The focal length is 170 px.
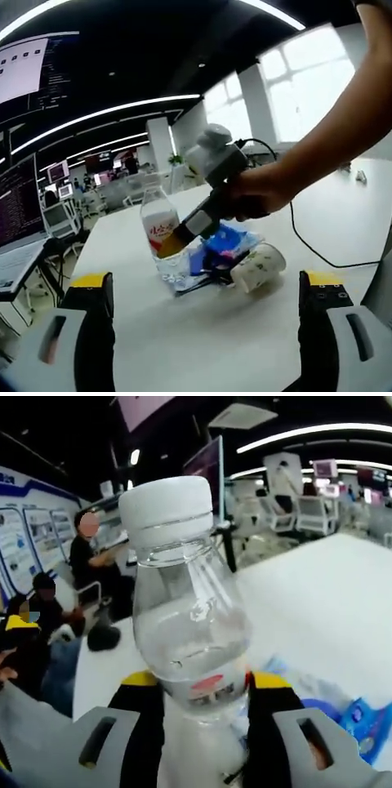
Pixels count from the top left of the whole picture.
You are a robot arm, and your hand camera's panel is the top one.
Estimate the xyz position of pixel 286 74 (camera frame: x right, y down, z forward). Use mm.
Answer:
(1479, -2050, 2040)

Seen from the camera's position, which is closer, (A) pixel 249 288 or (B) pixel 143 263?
(A) pixel 249 288

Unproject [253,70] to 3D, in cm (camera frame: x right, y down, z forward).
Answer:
(108.0, -243.7, 256.1)

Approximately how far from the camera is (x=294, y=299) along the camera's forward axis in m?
0.21

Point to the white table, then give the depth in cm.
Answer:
[249, 343], 16.4 cm

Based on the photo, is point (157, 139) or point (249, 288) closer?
point (249, 288)

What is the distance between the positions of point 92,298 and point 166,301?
10.39 inches

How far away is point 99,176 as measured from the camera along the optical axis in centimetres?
312.1

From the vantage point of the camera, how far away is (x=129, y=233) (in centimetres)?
66.3

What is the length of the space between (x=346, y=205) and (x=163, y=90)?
14.622ft

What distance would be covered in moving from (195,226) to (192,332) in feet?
0.56

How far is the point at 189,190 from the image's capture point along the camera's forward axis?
1.23 meters

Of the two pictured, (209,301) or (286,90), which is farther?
(286,90)

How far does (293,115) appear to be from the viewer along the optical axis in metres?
2.30

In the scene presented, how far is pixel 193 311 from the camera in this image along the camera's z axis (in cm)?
24.9

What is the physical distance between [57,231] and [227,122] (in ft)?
13.71

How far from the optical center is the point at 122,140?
5676 millimetres

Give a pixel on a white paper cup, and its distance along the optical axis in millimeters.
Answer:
[258, 267], 252 millimeters

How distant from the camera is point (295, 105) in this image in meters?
2.18
